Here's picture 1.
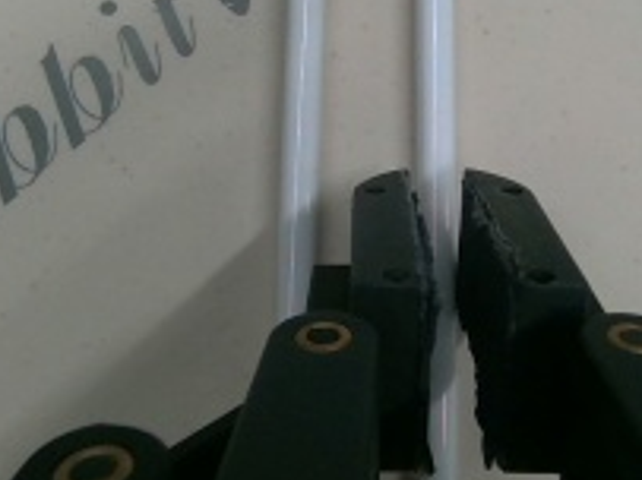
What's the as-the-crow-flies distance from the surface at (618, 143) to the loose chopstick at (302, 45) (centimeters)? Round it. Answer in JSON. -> {"answer_cm": 6}
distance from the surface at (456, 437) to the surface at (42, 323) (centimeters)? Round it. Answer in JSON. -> {"answer_cm": 7}
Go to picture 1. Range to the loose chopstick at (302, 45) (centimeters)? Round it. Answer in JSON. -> {"answer_cm": 13}
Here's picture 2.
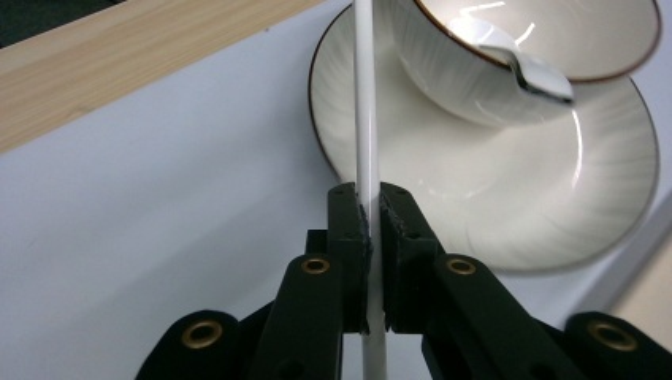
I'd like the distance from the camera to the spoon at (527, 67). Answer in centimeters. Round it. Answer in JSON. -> {"answer_cm": 11}
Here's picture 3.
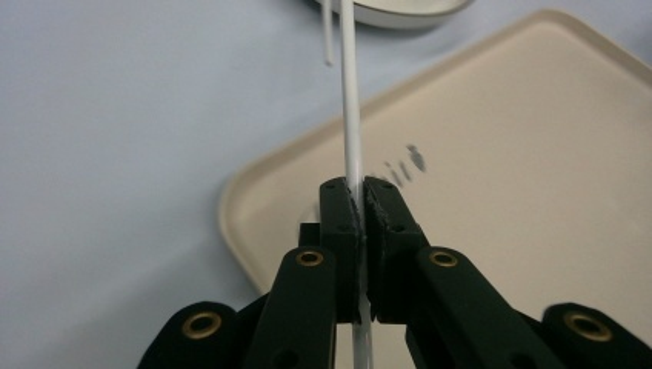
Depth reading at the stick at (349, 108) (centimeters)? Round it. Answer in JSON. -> {"answer_cm": 11}
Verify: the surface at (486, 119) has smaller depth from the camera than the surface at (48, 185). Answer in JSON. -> {"answer": false}
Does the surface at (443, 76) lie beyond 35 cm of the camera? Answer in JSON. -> {"answer": false}
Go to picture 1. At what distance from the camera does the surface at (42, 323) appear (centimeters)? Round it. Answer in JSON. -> {"answer_cm": 11}
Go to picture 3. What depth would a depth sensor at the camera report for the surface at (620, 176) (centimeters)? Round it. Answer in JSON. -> {"answer_cm": 24}
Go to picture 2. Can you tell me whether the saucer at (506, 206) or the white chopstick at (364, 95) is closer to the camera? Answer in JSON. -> {"answer": "white chopstick"}
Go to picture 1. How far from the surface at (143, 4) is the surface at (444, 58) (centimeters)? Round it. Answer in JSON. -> {"answer_cm": 6}
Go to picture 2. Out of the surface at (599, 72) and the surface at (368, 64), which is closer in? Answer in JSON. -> {"answer": "surface at (368, 64)"}
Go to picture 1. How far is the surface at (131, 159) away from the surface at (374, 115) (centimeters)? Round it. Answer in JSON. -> {"answer_cm": 4}
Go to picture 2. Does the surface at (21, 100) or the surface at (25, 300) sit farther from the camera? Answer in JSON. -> {"answer": "surface at (21, 100)"}
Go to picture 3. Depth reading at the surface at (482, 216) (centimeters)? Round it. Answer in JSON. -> {"answer_cm": 21}
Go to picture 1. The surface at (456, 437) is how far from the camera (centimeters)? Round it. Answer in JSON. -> {"answer_cm": 9}
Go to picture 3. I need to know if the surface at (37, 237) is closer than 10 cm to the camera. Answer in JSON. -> {"answer": false}
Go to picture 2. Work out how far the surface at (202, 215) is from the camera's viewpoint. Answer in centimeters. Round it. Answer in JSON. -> {"answer_cm": 17}
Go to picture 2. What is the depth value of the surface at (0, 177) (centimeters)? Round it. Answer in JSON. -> {"answer_cm": 17}
